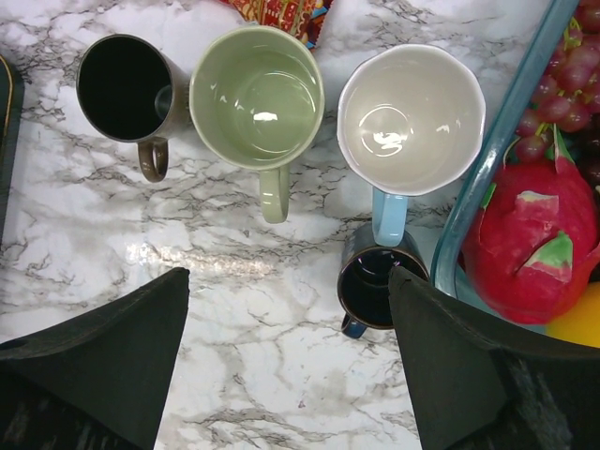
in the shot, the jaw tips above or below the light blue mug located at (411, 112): below
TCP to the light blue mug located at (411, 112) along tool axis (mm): 164
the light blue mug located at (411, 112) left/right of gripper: right
